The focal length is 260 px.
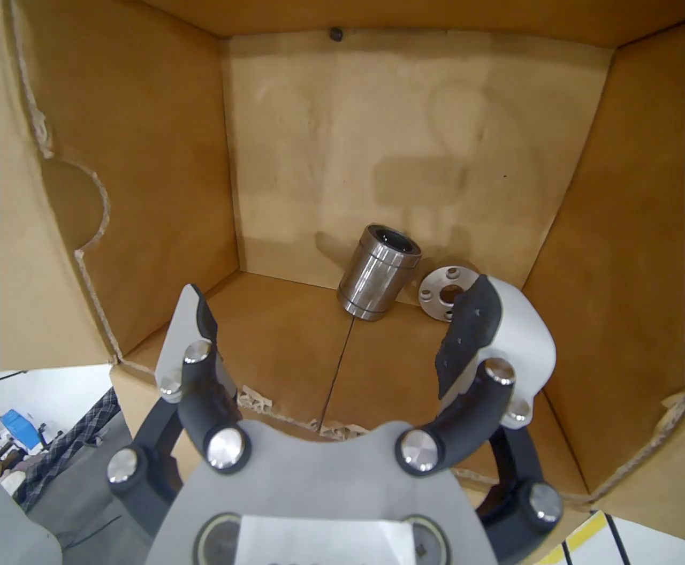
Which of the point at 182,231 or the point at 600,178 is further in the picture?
the point at 182,231

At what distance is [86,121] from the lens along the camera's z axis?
0.129 meters

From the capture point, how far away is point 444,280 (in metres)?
0.219

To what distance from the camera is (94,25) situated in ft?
0.388

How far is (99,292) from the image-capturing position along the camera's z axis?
155mm

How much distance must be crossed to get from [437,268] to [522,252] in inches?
2.94

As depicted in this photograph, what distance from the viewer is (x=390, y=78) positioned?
0.596 feet

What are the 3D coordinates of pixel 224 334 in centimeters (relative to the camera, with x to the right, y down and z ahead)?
(-8.3, 4.5, 20.4)

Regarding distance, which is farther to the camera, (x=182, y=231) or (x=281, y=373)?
(x=182, y=231)

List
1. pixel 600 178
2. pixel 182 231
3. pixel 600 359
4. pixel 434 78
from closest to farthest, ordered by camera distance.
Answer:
pixel 600 359 < pixel 600 178 < pixel 434 78 < pixel 182 231

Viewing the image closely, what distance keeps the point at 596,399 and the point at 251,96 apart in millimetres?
316

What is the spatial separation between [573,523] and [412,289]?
184 millimetres

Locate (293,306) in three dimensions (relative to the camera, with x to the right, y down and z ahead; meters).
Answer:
(-0.035, 0.027, 0.245)

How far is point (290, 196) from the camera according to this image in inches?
9.56

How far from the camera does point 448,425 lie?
0.063m

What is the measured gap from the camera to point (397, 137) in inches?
7.79

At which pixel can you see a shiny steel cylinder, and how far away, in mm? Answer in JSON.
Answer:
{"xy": [379, 273], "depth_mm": 206}

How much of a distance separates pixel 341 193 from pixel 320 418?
17.7cm

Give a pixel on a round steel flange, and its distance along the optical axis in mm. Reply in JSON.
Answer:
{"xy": [446, 290], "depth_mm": 230}
